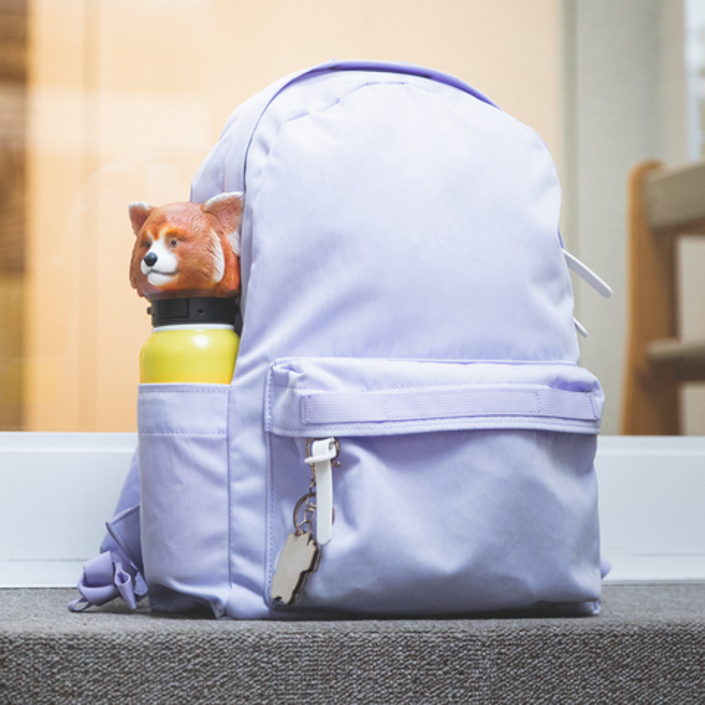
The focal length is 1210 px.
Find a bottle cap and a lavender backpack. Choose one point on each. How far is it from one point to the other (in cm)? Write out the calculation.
Bottle cap: at (193, 312), depth ≈ 91.1 cm
Lavender backpack: at (376, 375), depth ≈ 87.3 cm
Difference across the image ≈ 14.5 cm
Depth difference = 91.1 - 87.3 = 3.8 cm
Straight-line distance = √(difference across the image² + depth difference²) = √(14.5² + 3.8²) = 15.0 cm
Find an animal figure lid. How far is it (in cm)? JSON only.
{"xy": [187, 248], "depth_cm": 90.2}
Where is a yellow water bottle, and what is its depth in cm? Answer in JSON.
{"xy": [191, 341], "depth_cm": 89.9}
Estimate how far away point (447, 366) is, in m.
0.890
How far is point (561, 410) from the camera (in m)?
0.903
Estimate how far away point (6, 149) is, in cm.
117.3
